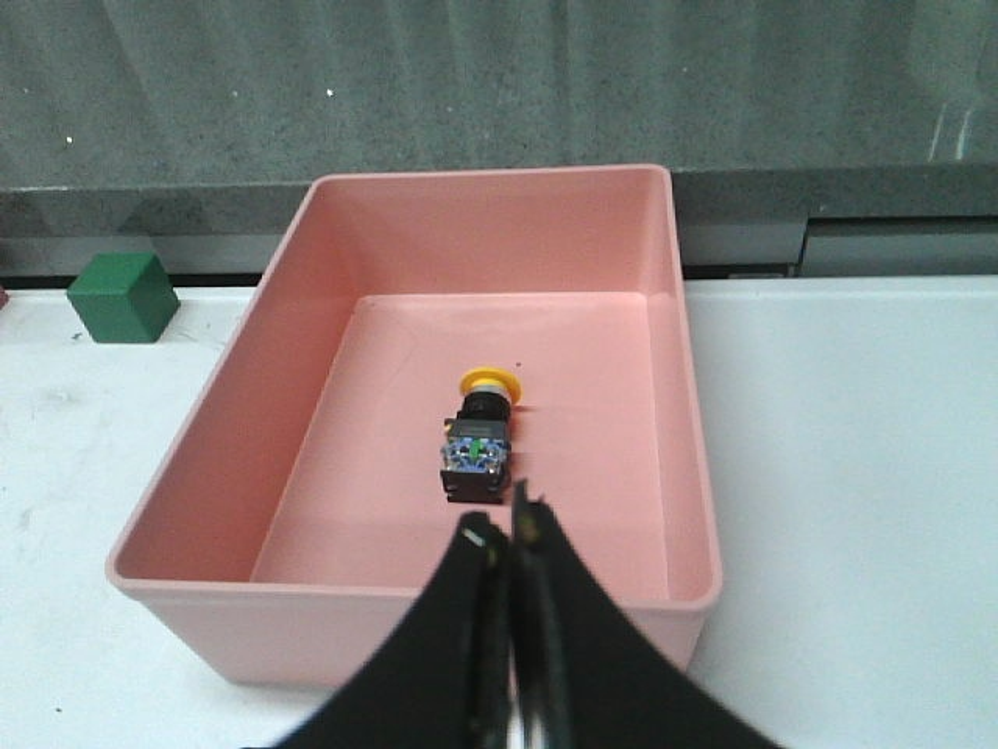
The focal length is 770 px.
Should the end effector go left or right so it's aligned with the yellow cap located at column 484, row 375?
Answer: Left
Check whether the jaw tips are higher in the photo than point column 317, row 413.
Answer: No
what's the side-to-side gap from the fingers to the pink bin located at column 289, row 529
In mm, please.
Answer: Left 121 millimetres
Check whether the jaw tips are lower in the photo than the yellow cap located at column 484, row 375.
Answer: Yes
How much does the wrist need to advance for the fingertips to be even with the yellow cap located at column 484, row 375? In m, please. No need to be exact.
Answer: 0.34 metres
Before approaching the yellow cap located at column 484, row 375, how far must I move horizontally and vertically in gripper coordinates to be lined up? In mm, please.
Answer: Left 11 millimetres and down 104 millimetres
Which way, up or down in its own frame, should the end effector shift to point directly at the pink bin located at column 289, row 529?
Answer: Down
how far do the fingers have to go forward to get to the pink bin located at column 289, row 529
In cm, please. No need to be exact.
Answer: 28 centimetres
